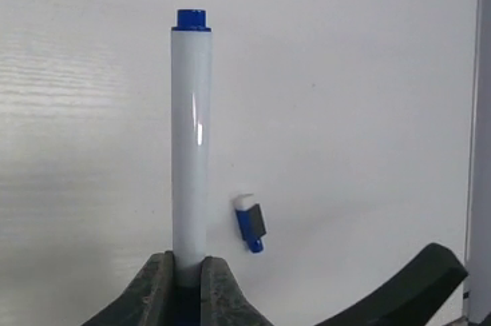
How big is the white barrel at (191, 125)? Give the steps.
Physical span ≈ 7.1 cm
Opposite edges: (191, 10), (191, 286)
Apparent span = 286 − 10 = 276 px
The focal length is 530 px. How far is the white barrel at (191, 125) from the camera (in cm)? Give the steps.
Depth = focal length × physical span ÷ apparent span = 530 × 7.1 ÷ 276 = 13.6 cm
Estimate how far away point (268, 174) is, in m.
0.366
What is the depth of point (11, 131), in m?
0.246
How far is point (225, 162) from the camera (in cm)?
33.8
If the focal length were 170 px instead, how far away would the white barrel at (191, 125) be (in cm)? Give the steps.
Depth = focal length × physical span ÷ apparent span = 170 × 7.1 ÷ 276 = 4.4 cm
